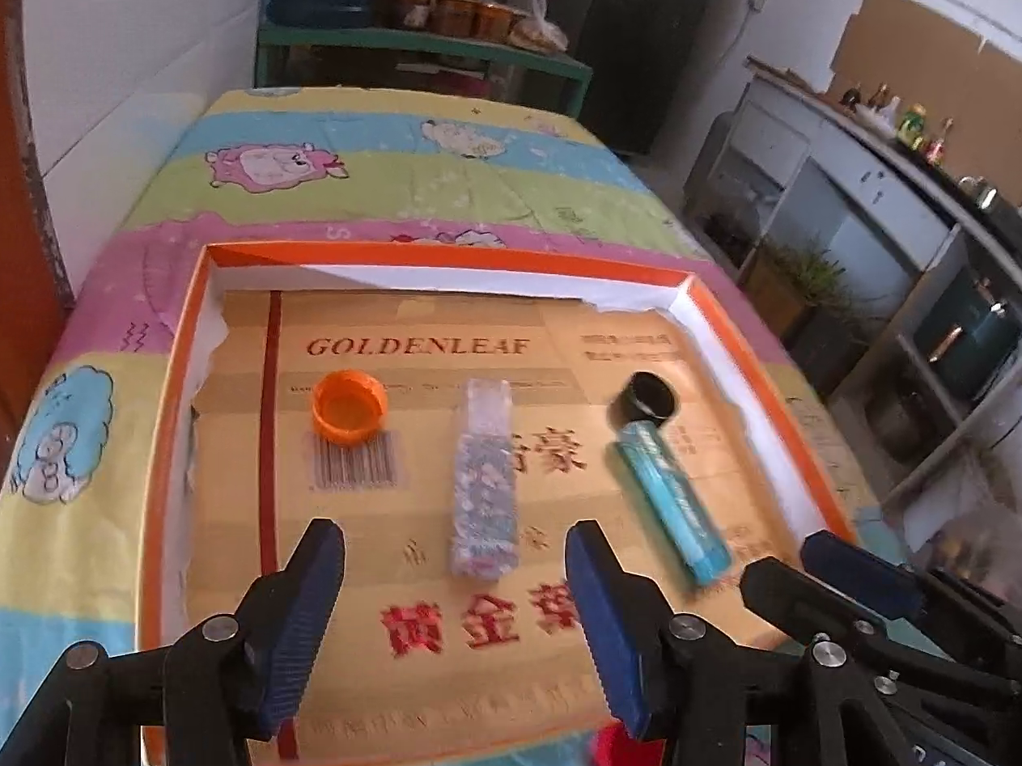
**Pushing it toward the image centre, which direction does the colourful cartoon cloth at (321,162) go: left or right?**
right

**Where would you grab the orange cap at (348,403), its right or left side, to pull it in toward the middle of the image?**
right

